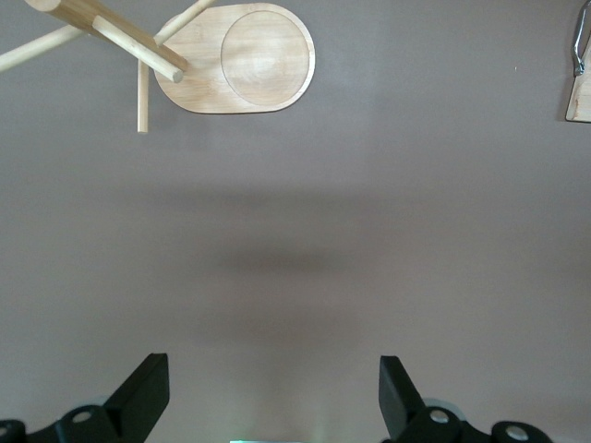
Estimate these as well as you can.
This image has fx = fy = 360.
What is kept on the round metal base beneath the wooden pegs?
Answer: The base is wooden rather than metal, with an oblong rounded shape, and nothing is seen sitting on it.
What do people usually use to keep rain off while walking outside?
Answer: An umbrella or raincoat
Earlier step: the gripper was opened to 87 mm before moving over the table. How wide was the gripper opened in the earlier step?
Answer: 87 mm
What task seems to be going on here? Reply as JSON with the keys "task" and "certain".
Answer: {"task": "unclear, perhaps approaching or moving away from items on a table", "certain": false}
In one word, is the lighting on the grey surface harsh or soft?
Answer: Soft
Which object, point 298,384 or point 56,91, has more distance to the camera?
Answer: point 298,384
Does the rack @ 242,57 fall at a range of less than 810 millimeters from the camera? Write 1 for yes and 0 for no.
Answer: 1
